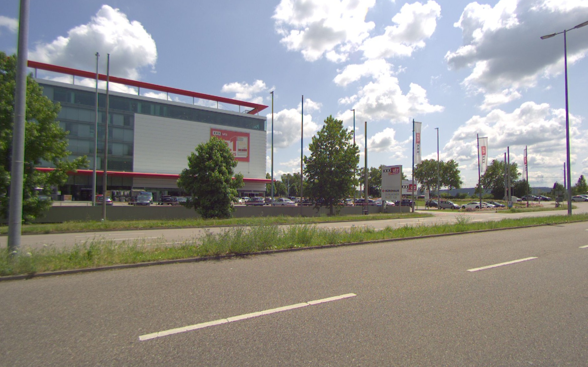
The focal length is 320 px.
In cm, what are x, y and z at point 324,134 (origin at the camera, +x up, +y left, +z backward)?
(506, -331, -3467)

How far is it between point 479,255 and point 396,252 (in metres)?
1.94

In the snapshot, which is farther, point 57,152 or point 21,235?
point 57,152

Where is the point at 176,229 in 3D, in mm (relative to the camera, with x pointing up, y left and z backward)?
(-2313, 6099, -16557)

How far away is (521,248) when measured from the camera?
880cm

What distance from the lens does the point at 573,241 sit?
32.9ft

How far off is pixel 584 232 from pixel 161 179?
8058 cm

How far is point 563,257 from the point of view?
24.7 ft

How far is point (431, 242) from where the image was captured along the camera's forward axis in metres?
9.52

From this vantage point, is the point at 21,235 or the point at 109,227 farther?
the point at 109,227

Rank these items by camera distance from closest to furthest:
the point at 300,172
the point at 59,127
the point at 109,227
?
the point at 109,227 → the point at 59,127 → the point at 300,172

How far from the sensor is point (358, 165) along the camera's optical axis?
3500 cm

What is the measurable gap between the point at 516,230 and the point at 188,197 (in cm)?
2313

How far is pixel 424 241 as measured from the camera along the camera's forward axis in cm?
967

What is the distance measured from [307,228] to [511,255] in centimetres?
518

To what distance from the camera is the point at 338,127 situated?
33.4 m

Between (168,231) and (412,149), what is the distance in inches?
1292

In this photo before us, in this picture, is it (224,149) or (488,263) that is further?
(224,149)

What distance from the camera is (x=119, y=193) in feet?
245

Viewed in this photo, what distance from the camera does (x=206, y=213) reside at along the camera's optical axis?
26022mm

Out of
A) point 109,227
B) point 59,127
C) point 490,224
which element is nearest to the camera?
point 490,224

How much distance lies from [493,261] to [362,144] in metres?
28.5

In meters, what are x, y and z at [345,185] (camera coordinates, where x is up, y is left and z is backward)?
(-0.25, -5.32, -33.14)
